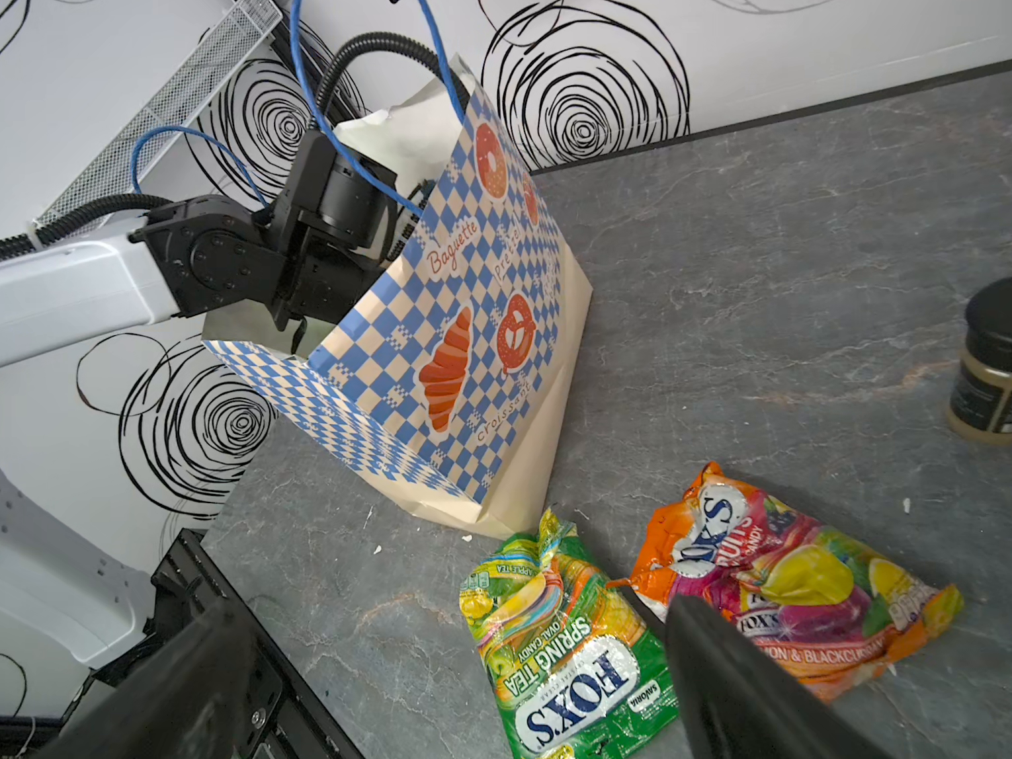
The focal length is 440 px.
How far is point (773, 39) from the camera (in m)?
0.474
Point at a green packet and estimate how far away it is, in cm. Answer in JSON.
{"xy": [569, 648], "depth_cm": 30.6}
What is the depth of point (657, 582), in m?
0.282
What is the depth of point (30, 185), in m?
0.573
